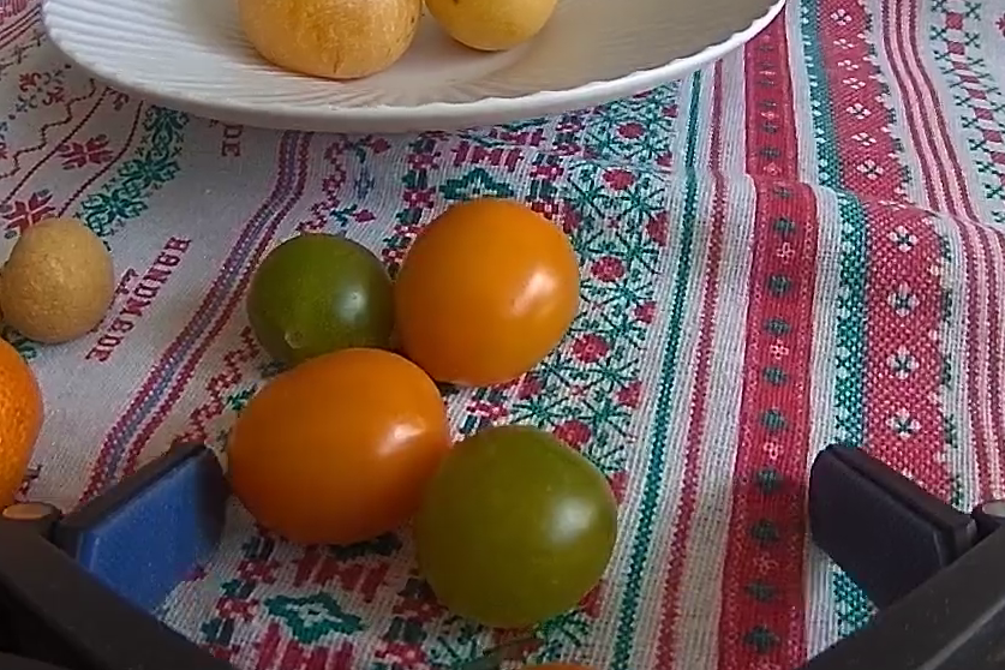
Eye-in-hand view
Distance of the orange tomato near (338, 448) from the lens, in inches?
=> 5.1 inches from the camera.
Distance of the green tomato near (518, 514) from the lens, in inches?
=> 4.7 inches from the camera.
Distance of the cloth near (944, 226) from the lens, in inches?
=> 7.2 inches from the camera.
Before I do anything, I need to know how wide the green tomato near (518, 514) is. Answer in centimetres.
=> The green tomato near (518, 514): about 2.8 centimetres.
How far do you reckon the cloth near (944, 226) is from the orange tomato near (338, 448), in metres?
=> I'd say 0.138 metres.
